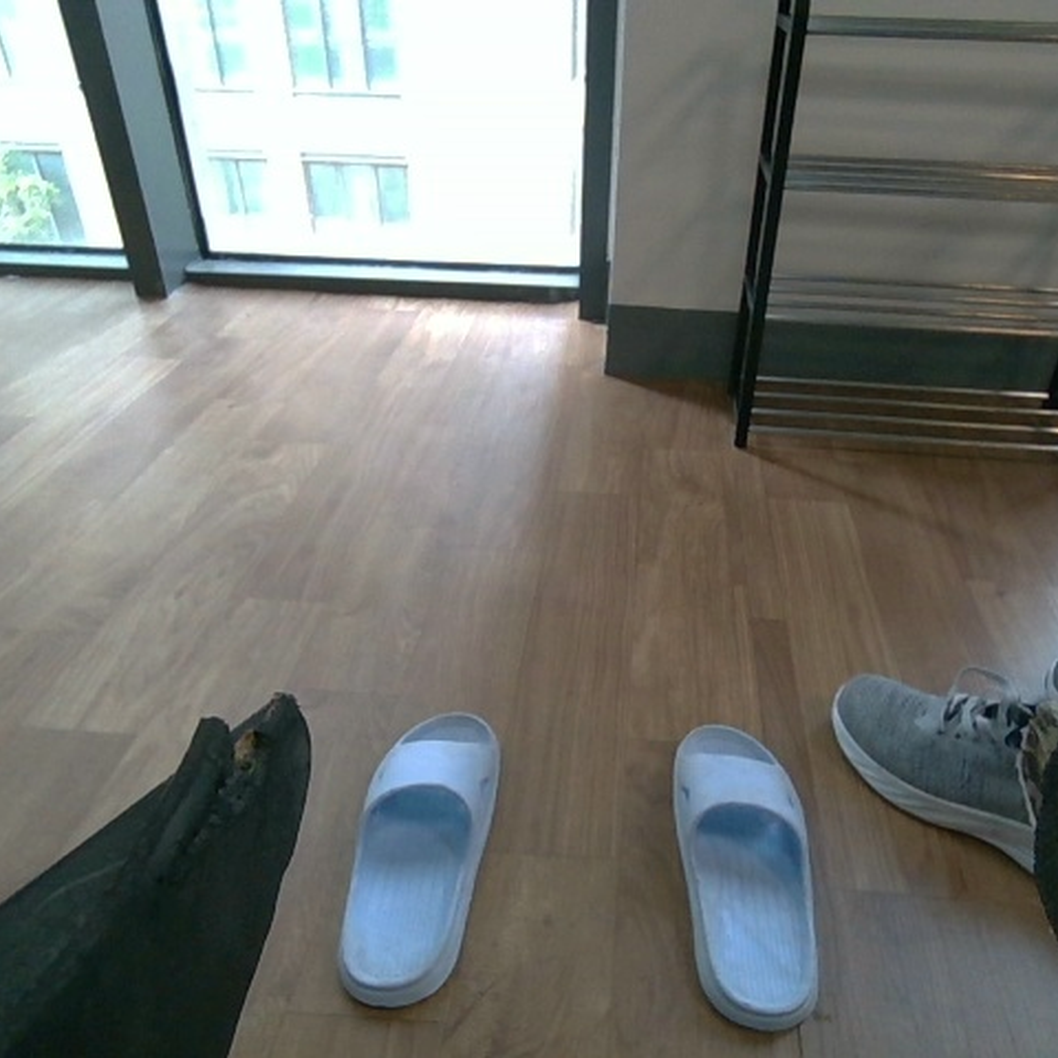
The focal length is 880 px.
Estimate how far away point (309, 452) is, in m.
1.204
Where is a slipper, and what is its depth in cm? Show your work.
Pixel: (743, 843)
Endpoints: (689, 885), (809, 869)
Apparent size = √((809 - 689)² + (885 - 869)²) = 121 px
Actual size ≈ 8.6 cm
Distance from the camera = focal length · actual size / apparent size = 880 · 8.6 / 121 = 62.5 cm
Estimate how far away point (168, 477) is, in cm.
114.9
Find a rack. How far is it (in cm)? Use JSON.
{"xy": [1012, 419], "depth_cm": 129.1}
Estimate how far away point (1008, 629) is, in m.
0.878
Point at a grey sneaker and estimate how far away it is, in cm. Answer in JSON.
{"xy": [935, 754], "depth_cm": 68.3}
